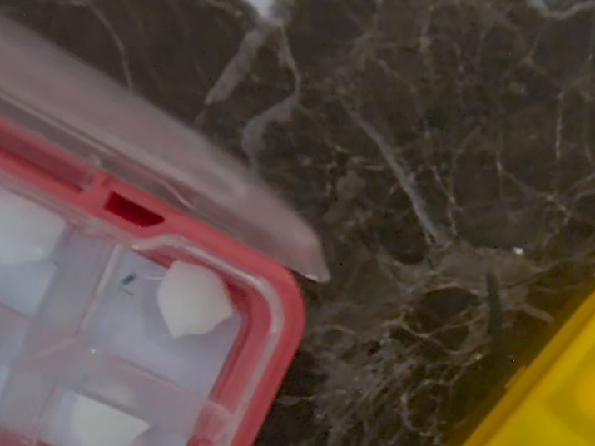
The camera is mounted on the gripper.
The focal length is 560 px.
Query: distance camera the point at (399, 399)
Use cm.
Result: 12.3 centimetres
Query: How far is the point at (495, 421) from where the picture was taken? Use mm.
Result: 105 millimetres
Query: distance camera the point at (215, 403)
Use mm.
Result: 121 millimetres
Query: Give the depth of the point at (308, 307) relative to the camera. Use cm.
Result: 12.6 centimetres
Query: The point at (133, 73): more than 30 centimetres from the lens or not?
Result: No
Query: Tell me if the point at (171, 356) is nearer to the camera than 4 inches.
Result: No
